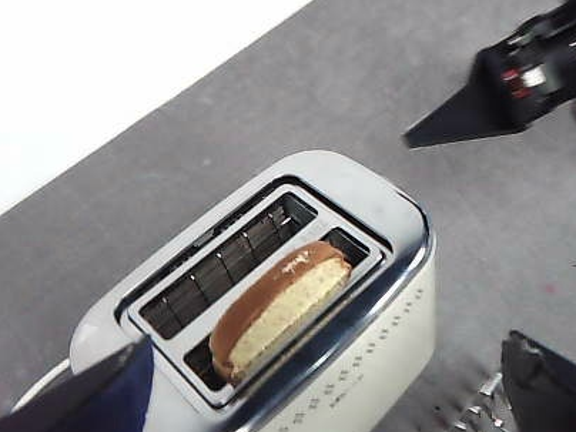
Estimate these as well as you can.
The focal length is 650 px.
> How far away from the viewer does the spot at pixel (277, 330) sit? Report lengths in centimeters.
41.2
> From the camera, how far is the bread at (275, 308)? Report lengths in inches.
16.2
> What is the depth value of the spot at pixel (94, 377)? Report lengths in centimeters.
11.1
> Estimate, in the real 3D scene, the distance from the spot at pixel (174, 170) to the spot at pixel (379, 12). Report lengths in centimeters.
37.6
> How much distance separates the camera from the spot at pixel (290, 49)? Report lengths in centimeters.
89.2
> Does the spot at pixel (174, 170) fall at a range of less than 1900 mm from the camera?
yes
